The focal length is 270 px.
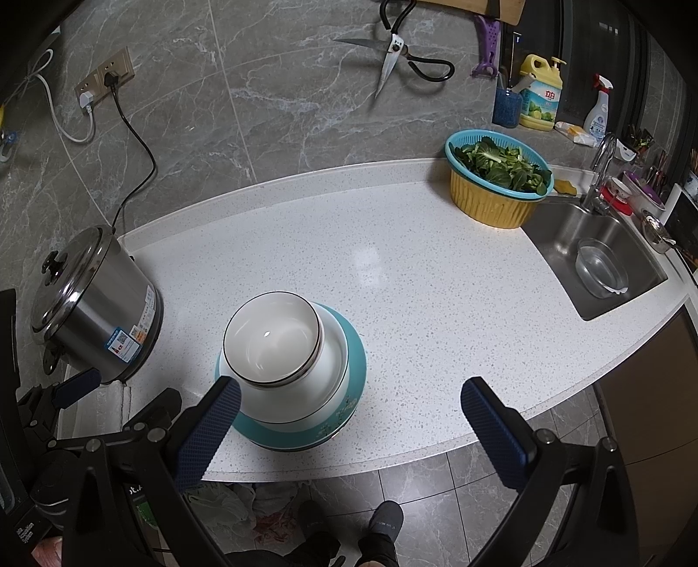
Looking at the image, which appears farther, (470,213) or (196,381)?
(470,213)

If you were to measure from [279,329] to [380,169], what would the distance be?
0.458 meters

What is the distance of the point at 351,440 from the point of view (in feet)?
0.989

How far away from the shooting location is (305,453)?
29.6 cm

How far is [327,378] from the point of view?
0.277 metres

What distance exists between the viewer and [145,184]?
18.12 inches

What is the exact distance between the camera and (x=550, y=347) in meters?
0.335

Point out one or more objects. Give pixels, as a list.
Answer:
- sink (602, 265)

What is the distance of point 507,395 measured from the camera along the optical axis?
30.8 cm

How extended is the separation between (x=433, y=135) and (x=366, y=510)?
1349 millimetres

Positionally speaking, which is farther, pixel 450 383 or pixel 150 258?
pixel 150 258

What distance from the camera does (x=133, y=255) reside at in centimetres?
57.8

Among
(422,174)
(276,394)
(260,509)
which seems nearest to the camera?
(276,394)

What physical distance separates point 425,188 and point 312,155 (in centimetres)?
28.3

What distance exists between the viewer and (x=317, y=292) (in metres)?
0.439

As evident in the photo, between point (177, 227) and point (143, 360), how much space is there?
36.6 cm

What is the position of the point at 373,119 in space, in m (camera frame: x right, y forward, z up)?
(0.056, 0.479, 0.392)

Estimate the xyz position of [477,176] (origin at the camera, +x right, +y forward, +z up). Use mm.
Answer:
(260, 446, 248)
